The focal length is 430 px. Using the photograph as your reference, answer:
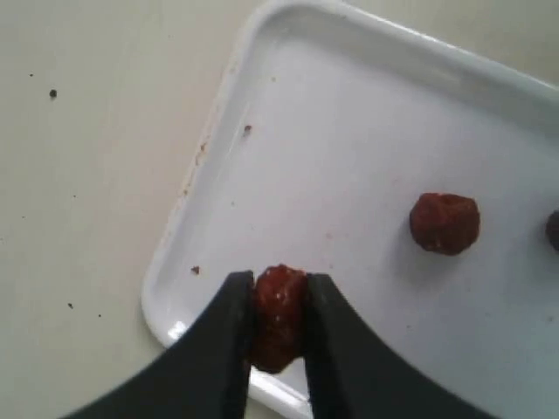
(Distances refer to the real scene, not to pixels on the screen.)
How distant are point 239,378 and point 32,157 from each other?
0.21 m

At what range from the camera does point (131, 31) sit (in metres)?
0.23

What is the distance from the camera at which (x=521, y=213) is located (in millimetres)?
194

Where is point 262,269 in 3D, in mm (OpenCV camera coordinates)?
(-8, 41, 224)

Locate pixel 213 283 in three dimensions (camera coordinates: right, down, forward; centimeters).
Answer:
(-3.5, 5.0, 23.1)

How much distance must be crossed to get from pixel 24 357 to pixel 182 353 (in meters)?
0.25

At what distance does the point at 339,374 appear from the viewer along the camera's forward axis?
7.1cm

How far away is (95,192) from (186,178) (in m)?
0.06

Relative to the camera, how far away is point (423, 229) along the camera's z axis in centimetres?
18.5

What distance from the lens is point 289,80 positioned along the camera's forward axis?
8.26 inches

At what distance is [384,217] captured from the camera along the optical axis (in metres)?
0.21

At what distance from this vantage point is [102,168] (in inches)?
9.45

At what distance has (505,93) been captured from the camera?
18.7 centimetres

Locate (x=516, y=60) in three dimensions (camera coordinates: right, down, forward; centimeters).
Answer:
(10.4, -5.6, 18.9)

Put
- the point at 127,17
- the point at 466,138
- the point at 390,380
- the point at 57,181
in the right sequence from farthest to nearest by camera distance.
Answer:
the point at 57,181
the point at 127,17
the point at 466,138
the point at 390,380

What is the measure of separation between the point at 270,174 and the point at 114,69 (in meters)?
0.10

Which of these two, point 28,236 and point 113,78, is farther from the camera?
point 28,236

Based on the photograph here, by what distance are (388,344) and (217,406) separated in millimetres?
171

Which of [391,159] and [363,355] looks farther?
[391,159]

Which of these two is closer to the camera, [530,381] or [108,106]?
[530,381]

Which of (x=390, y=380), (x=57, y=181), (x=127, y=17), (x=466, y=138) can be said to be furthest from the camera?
(x=57, y=181)

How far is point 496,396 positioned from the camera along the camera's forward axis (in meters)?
0.20

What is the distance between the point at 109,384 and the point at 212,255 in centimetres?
10.5
